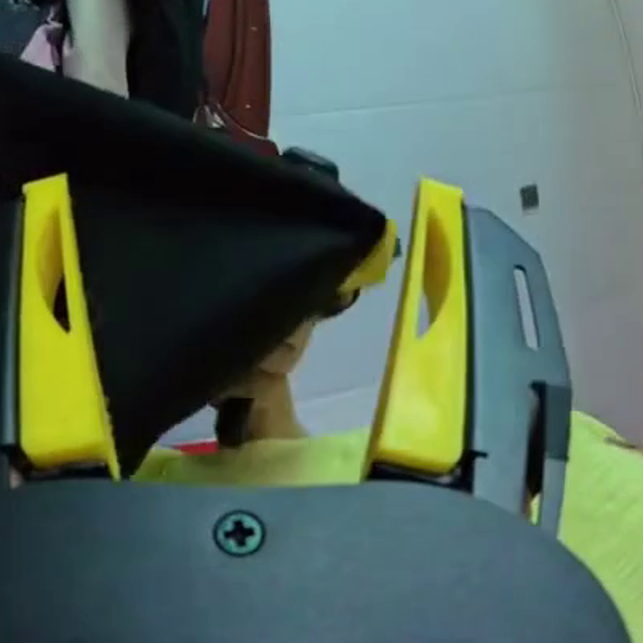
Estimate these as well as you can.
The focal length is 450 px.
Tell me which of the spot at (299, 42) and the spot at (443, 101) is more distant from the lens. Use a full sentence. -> Comparing the spot at (443, 101) and the spot at (299, 42), the more distant object is the spot at (443, 101).
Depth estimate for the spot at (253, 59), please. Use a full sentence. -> The picture puts the spot at (253, 59) at a depth of 1.39 m.
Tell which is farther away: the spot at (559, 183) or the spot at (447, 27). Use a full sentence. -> As for the spot at (559, 183) and the spot at (447, 27), the farther away is the spot at (559, 183).
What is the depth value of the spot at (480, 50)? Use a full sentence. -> The distance from the camera to the spot at (480, 50) is 1.72 m.
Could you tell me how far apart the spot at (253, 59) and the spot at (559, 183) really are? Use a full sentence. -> The straight-line distance between the spot at (253, 59) and the spot at (559, 183) is 1.57 m.
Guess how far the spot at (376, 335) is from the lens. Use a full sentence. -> Measured from the camera, the spot at (376, 335) is 1.93 m away.
